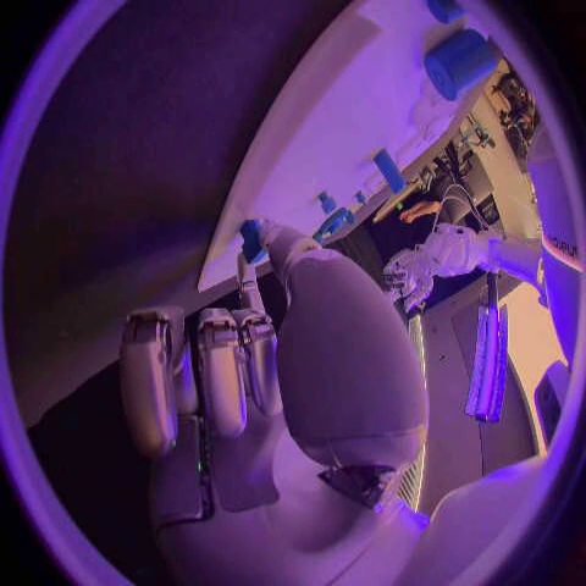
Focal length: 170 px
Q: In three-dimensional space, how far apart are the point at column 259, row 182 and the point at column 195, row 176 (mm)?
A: roughly 35 millimetres
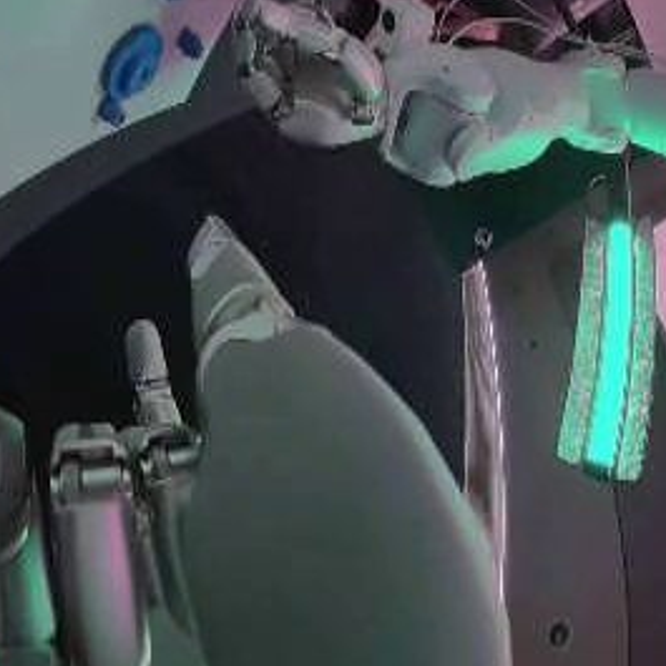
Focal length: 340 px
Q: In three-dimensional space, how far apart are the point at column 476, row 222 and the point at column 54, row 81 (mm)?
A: roughly 3044 millimetres
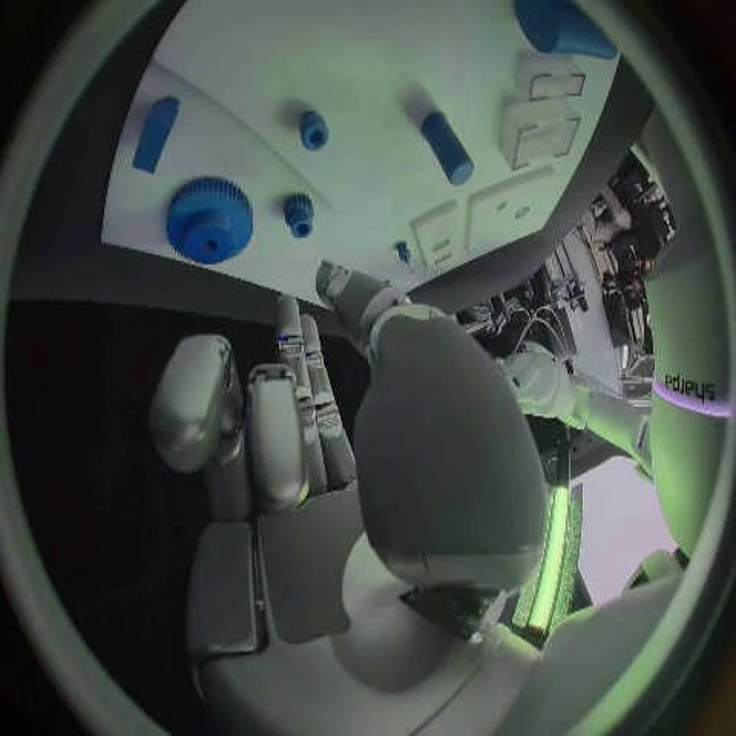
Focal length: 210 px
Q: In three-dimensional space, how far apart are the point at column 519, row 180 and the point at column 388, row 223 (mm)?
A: roughly 151 millimetres
